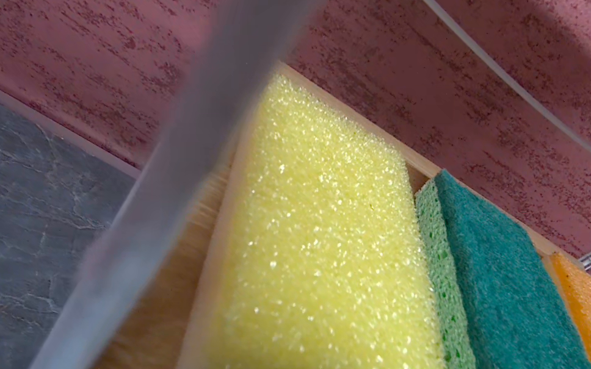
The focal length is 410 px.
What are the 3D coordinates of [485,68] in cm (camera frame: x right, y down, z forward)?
(16.6, -9.4, 34.6)

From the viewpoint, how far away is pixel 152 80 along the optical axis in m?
0.408

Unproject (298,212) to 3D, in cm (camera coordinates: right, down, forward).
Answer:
(0.2, 0.8, 12.7)

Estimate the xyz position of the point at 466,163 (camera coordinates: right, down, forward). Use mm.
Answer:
(174, -19, 405)

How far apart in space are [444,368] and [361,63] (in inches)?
11.29

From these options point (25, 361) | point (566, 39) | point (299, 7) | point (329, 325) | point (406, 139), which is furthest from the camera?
point (406, 139)

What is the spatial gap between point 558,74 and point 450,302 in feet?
0.915

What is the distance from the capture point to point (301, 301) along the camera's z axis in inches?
4.23

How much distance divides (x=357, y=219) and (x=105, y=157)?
14.68 inches

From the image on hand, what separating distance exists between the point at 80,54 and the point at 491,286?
401 mm

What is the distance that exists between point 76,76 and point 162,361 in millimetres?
394

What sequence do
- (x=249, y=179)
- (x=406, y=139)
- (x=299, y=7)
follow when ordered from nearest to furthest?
(x=299, y=7)
(x=249, y=179)
(x=406, y=139)

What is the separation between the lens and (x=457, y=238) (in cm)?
17.0

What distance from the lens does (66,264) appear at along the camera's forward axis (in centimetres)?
35.6

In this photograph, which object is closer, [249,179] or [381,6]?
[249,179]

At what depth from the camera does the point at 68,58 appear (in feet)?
1.349

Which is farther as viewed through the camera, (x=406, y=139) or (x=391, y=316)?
(x=406, y=139)

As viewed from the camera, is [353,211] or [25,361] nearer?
[353,211]

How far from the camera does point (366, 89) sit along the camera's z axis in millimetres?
376

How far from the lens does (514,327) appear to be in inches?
5.84

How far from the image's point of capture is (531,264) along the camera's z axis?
19.0 centimetres

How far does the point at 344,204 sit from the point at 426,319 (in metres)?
0.044

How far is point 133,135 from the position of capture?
45.3 cm
